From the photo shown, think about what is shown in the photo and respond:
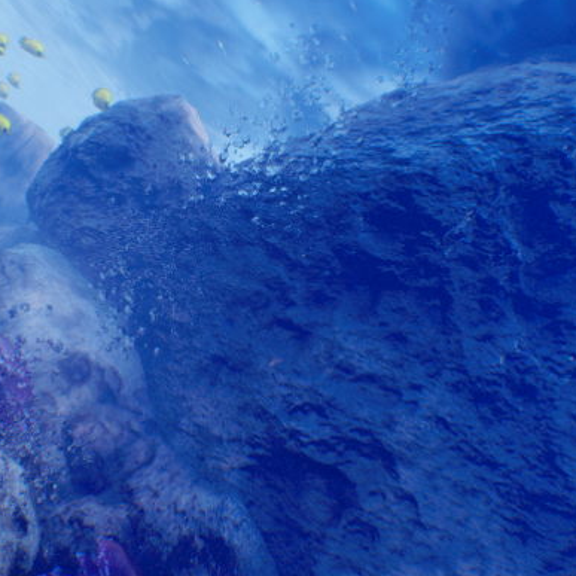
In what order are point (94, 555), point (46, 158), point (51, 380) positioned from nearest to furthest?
point (94, 555)
point (51, 380)
point (46, 158)

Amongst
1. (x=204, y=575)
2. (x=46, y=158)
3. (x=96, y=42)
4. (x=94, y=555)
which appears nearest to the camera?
(x=94, y=555)

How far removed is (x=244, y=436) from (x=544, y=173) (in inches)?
204

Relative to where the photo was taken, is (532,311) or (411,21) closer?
(532,311)

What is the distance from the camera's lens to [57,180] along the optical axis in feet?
27.5

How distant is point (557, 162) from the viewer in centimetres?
662

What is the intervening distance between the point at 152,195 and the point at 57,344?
113 inches

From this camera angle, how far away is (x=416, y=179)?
675 cm

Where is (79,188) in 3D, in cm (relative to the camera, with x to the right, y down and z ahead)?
(-372, -178, 788)

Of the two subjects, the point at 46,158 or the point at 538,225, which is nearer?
the point at 538,225

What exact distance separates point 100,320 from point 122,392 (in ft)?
3.96

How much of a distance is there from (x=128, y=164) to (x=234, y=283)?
294 centimetres

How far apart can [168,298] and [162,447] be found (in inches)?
86.7

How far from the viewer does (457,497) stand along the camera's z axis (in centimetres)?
639

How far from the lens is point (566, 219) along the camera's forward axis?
676 centimetres

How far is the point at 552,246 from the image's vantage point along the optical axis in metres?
6.85

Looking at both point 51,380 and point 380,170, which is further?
point 380,170

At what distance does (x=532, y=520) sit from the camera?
21.1ft

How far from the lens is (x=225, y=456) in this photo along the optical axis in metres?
6.38

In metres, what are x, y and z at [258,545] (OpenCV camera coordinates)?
(-0.42, 3.06, 6.07)

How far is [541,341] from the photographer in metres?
6.91

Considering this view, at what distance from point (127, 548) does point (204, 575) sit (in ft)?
3.69

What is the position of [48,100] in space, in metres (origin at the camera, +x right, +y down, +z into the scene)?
(-29.13, -22.85, 52.23)
